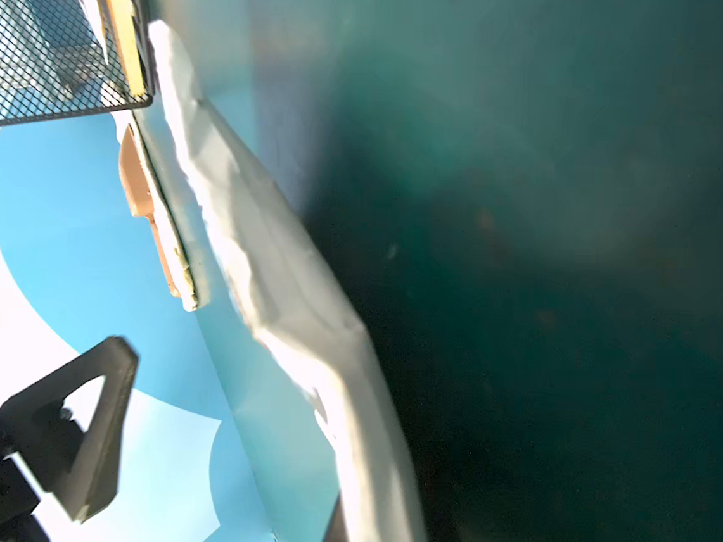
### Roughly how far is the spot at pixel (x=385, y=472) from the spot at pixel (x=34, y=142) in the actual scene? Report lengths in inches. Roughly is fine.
30 inches.

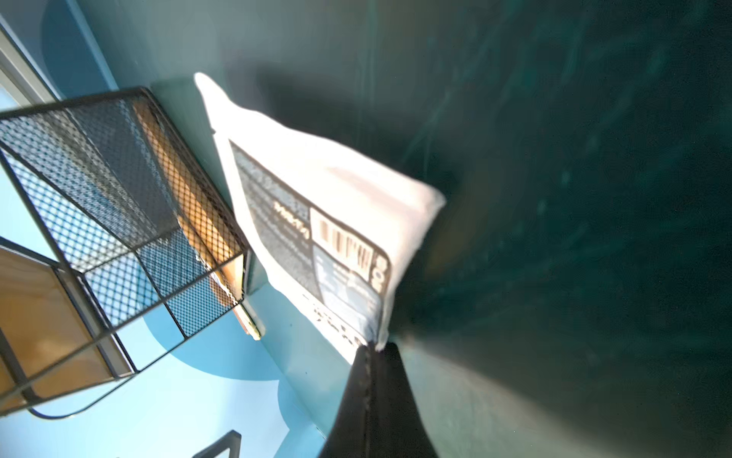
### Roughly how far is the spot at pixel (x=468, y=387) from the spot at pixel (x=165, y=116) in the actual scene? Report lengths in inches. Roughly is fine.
10 inches.

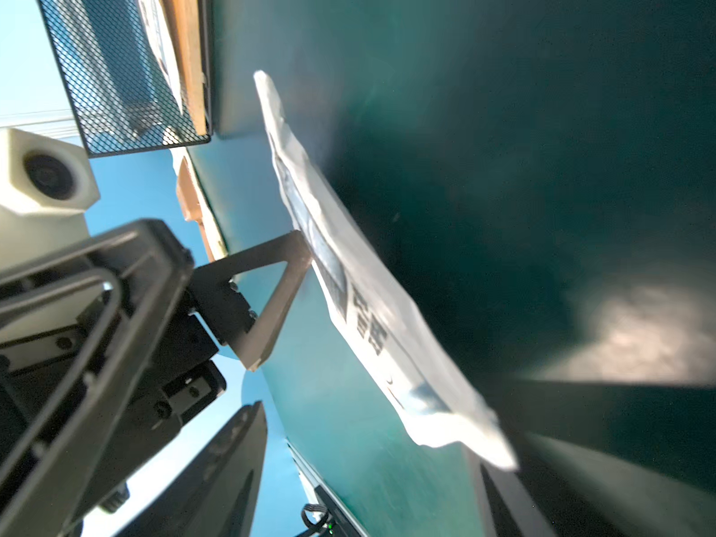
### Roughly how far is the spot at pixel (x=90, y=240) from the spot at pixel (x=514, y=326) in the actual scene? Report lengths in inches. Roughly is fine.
4 inches.

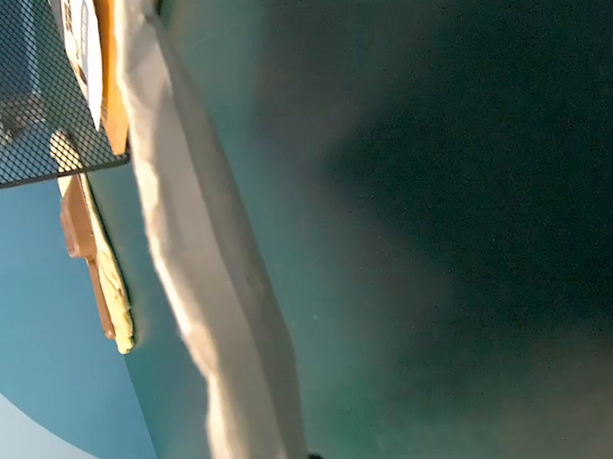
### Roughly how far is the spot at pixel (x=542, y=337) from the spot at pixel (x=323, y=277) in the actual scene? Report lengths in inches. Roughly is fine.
3 inches.

